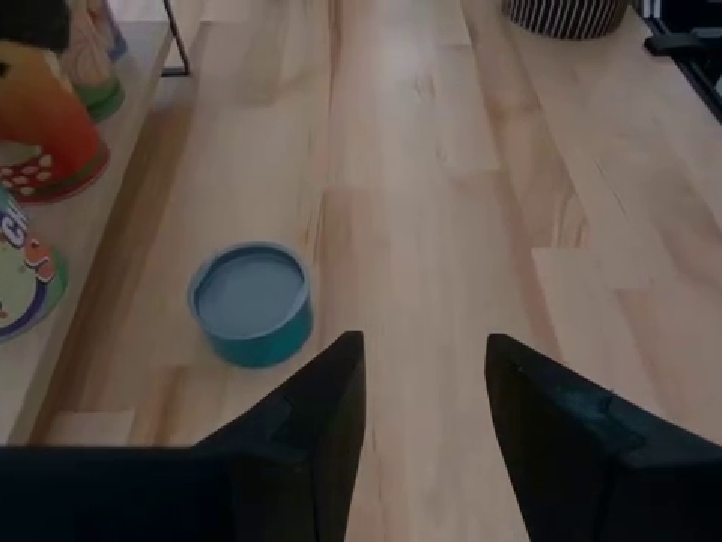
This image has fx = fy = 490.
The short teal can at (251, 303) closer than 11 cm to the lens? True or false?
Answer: False.
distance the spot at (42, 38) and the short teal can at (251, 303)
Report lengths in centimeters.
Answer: Just about 14.2 cm.
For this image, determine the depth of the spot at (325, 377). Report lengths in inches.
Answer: The camera is 3.2 in from the spot at (325, 377).
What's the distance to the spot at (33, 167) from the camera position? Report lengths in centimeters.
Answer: I'd estimate 26.7 cm.
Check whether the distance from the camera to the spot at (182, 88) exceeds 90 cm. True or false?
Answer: False.
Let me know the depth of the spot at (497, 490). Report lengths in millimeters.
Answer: The camera is 227 mm from the spot at (497, 490).
